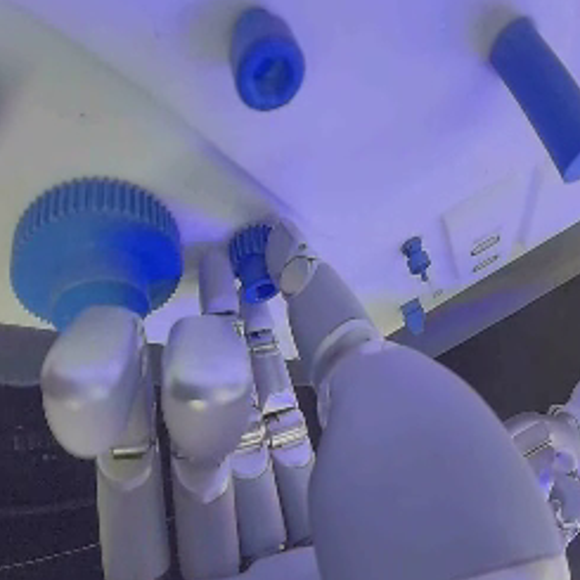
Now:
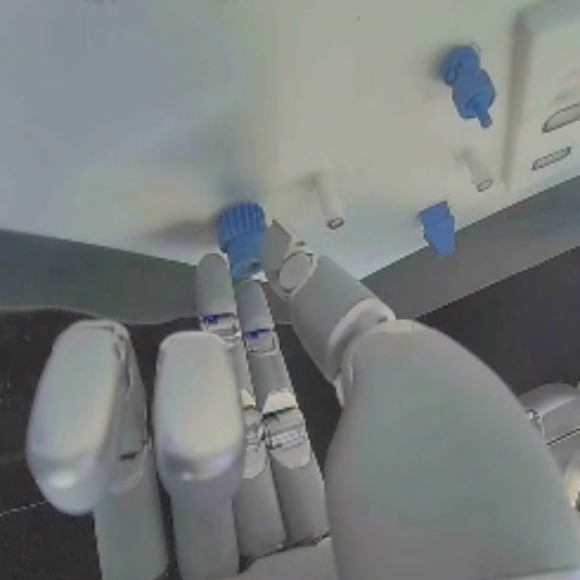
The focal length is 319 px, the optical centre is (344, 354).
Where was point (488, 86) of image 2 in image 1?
[425, 258]
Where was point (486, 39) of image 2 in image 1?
[424, 229]
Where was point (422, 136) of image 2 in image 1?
[394, 274]
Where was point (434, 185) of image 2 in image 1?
[407, 293]
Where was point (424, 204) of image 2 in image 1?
[403, 303]
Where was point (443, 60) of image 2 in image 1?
[401, 244]
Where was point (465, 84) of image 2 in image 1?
[412, 258]
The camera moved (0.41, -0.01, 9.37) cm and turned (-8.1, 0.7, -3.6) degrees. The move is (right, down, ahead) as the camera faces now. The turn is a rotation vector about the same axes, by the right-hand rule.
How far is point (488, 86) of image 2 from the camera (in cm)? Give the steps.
In image 1: (425, 258)
Lens distortion: too large to triangulate
Depth by eye: about 8.2 cm
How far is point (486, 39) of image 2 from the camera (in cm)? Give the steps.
In image 1: (424, 229)
Lens distortion: too large to triangulate
Depth by eye: about 7.8 cm
